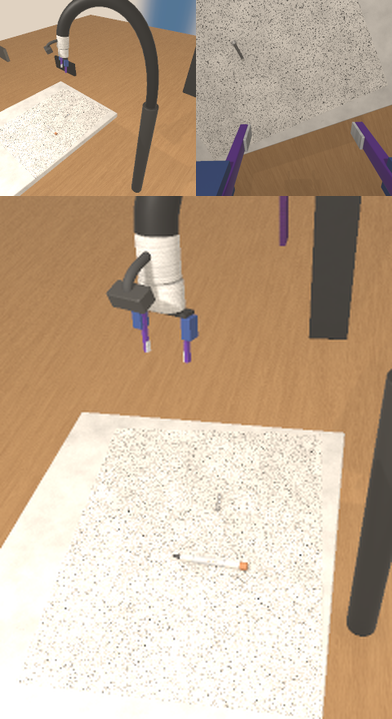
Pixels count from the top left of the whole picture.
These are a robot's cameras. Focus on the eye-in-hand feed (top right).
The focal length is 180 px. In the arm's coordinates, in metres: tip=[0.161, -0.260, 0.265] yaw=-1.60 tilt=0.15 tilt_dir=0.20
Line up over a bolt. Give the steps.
Bolt: at (237, 48)
Spot straight below the gripper: (294, 75)
Gap right in the picture ~ -0.106 m
Gap up in the picture ~ 0.053 m
Picture right, in the arm's axes = (cos(yaw), sin(yaw)) = (cos(-1.60), sin(-1.60)) = (-0.029, -1.000)
Picture up, in the arm's axes = (-sin(yaw), cos(yaw)) = (1.000, -0.029)
Move = gap right * picture right + gap up * picture up = -0.106 * (-0.029, -1.000) + 0.053 * (1.000, -0.029) = (0.056, 0.104) m
Target = tip + move = (0.161, -0.260) + (0.056, 0.104) = (0.217, -0.156) m
Length of the move = sqrt(0.056**2 + 0.104**2) = 0.118 m
Lined up before the move (within 0.02 m)? 0.118 >= 0.02, so no
